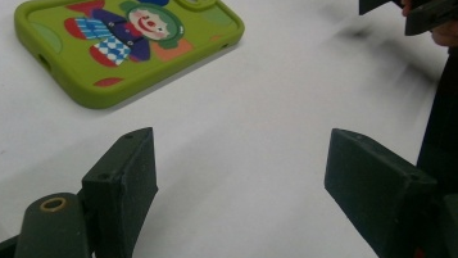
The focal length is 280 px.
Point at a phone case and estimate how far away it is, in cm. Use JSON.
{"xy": [112, 40], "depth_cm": 17.0}
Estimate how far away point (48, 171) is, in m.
0.127
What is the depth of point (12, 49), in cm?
15.2
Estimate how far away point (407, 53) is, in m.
0.373
